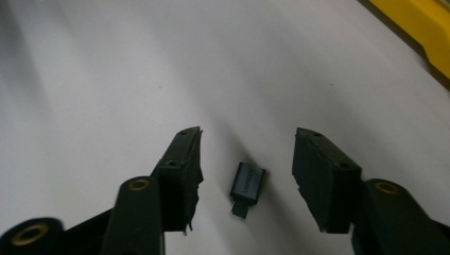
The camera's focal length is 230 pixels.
Q1. The small grey USB adapter: how long? In inches, please. Tell me briefly.
A1. About 1.0 inches, I think.

Q2. Jaw opening for the small grey USB adapter? In inches, please. Tell me briefly.
A2. Just about 0.5 inches.

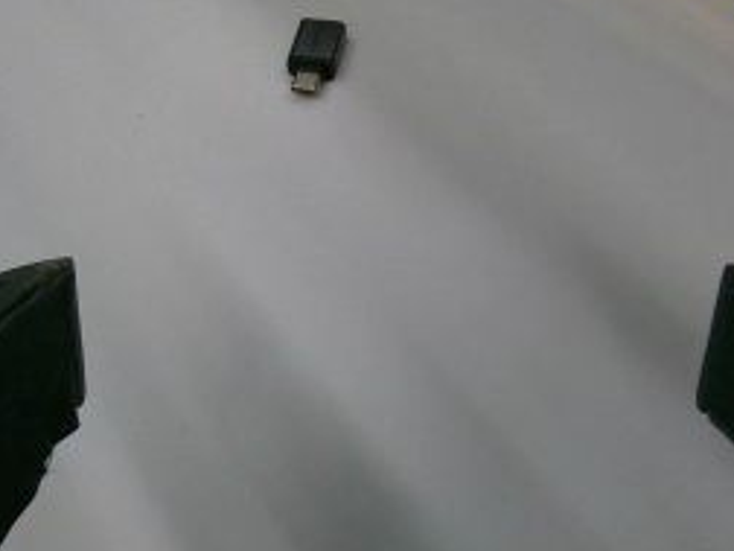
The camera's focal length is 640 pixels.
Q3. Jaw opening for the adapter? In inches, please. Tell me briefly.
A3. Just about 0.6 inches.

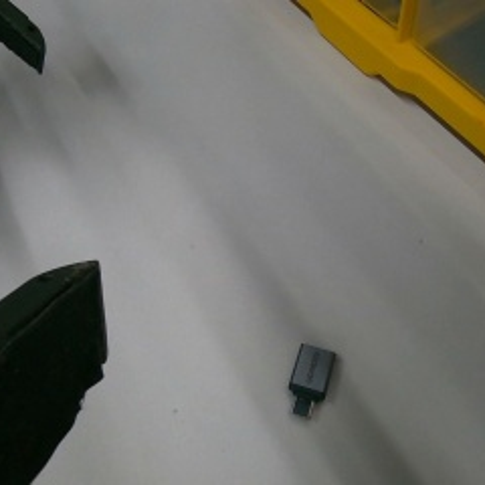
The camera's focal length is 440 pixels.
Q4. Jaw opening for the small dark adapter plug? In inches, please. Tell me briefly.
A4. Just about 0.6 inches.

